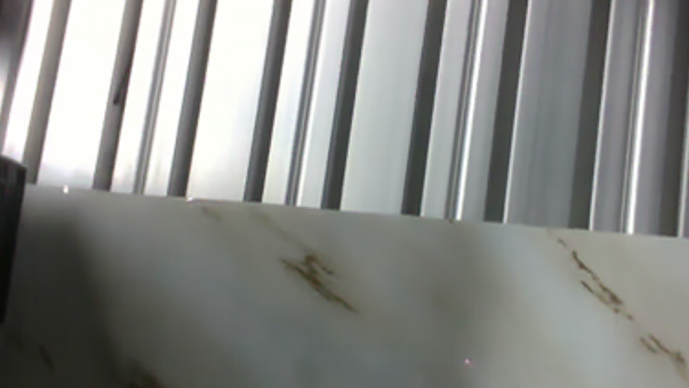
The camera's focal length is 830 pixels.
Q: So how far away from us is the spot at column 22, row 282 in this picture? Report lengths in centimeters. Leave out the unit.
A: 42.3
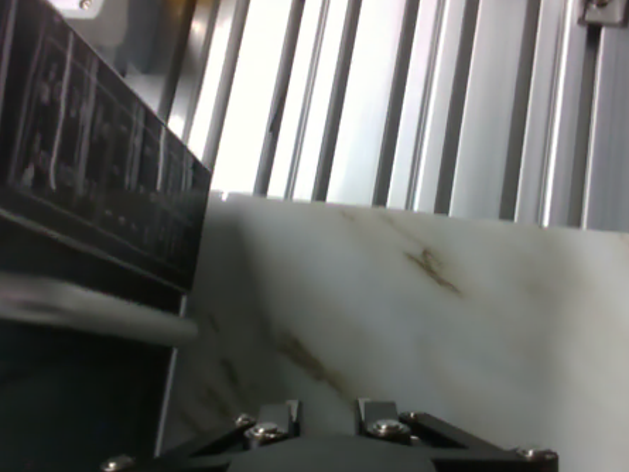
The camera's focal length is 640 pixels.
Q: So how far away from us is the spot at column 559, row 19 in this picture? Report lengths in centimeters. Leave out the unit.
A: 42.1
